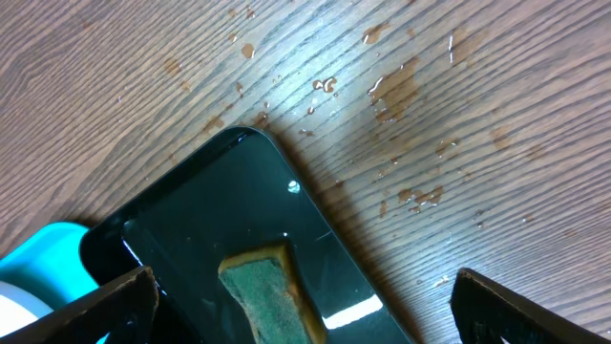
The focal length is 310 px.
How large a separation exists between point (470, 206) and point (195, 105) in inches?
8.66

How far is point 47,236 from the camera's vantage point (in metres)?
0.290

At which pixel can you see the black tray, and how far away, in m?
(240,197), 0.248 m

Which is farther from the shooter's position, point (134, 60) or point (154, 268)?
point (154, 268)

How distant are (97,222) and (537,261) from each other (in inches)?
14.48

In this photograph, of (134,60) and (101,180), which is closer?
(134,60)

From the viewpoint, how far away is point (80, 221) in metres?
0.284

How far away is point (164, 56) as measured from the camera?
23.5 cm

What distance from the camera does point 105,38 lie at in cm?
23.9

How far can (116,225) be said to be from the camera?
269mm

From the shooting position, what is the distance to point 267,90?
0.229 metres

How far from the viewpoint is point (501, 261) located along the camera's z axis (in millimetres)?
231

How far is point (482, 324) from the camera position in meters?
0.080

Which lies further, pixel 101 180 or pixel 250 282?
pixel 101 180

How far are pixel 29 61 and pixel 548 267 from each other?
1.443 ft

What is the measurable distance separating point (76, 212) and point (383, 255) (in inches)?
10.90

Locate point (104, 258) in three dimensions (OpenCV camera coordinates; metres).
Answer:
(-0.166, 0.073, 0.257)

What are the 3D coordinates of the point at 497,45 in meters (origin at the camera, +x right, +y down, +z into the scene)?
(0.126, -0.081, 0.198)
